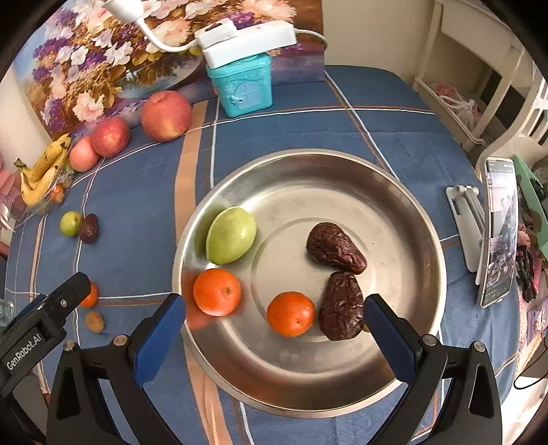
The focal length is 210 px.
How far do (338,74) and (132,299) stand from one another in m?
0.470

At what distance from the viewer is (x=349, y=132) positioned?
9.05 inches

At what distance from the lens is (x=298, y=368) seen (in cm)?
14.7

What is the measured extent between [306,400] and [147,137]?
1.276ft

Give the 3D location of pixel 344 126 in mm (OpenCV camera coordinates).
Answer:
(92, -139, 234)

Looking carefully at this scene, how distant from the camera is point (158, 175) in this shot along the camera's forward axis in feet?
0.745

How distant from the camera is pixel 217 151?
228mm

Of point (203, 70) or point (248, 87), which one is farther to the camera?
point (203, 70)

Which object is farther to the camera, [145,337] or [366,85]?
[366,85]

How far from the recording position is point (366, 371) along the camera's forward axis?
0.132 meters

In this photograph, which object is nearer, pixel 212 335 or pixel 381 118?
pixel 212 335

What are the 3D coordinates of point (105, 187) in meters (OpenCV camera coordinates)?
(-0.253, -0.072, 0.237)

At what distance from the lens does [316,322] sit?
0.161 m

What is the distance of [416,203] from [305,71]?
0.896ft

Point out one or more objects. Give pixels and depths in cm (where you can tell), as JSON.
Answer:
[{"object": "green fruit", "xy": [231, 234], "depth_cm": 16.2}, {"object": "steel plate", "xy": [394, 192], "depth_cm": 16.8}, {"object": "stand", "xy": [497, 233]}]

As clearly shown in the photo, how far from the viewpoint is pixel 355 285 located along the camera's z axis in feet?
0.482

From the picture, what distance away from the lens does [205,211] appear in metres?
0.175

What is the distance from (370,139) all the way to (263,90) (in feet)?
0.500
